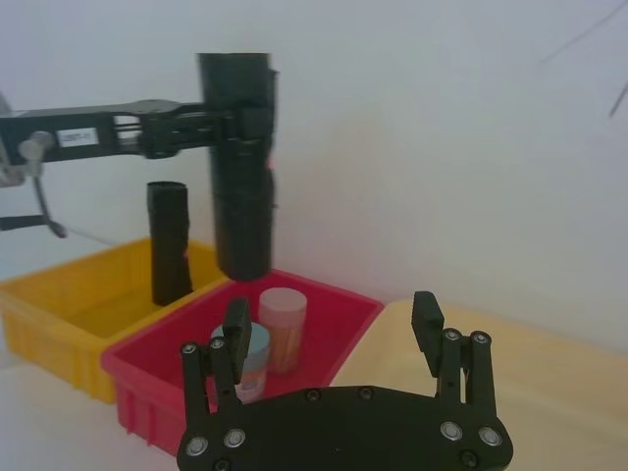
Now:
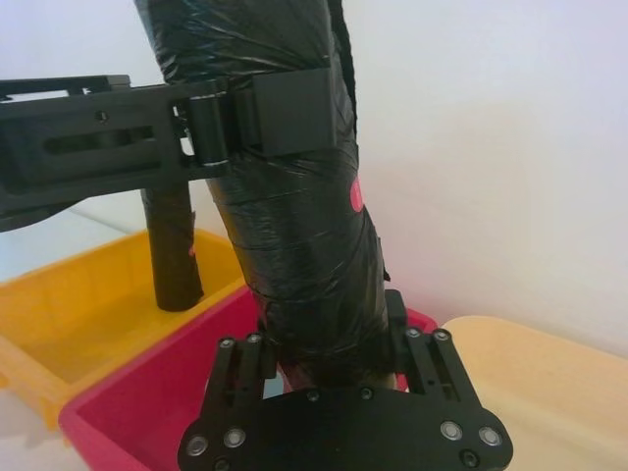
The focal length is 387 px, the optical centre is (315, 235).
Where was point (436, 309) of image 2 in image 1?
[381, 300]
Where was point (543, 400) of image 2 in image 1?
hidden
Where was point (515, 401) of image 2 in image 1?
hidden
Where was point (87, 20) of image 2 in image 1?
[96, 66]
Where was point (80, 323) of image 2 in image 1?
[87, 314]
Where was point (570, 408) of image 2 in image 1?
hidden
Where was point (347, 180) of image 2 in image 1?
moved
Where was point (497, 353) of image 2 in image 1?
hidden
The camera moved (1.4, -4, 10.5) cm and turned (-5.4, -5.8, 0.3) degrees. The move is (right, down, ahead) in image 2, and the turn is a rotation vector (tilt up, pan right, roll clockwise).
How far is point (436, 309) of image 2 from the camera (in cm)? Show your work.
Same point in image 1: (381, 300)
Lens distortion: small
Without the rotation = (381, 300) rotated by (5.4, 5.8, -0.3) degrees = (421, 264)
Disparity in y = 264 − 309 = -45 px
Pixels from centre = 264 − 235 = 29 px
Depth = (focal length × move down − pixels from centre × move ahead) ÷ disparity = (387 × (-4) − 29 × 10.5) ÷ (-45) = (-1548 − 304.5) ÷ (-45) = -1852.5 ÷ (-45) = 41.2 cm
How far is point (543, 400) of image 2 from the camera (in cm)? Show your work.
Same point in image 1: hidden, so can't triangulate
Depth ≈ 34.3 cm
